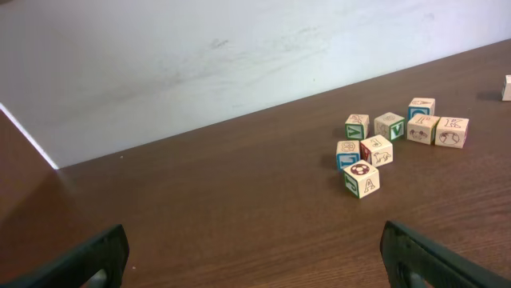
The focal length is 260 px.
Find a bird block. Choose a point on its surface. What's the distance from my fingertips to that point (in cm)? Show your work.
Where the fingertips would meet: pixel (253, 236), depth ≈ 9.5 cm
Bird block: pixel (361, 173), depth ≈ 30.9 cm
Ahead = object depth - fingertip depth = 30.9 - 9.5 = 21.4 cm
Right of the fingertips ≈ 12.7 cm
Down from the fingertips ≈ 0.0 cm
Straight-line distance = √(ahead² + right² + down²) = √(21.4² + 12.7² + 0.0²) = 24.9 cm
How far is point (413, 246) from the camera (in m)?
0.076
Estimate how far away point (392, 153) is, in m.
0.369
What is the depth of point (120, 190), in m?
0.497
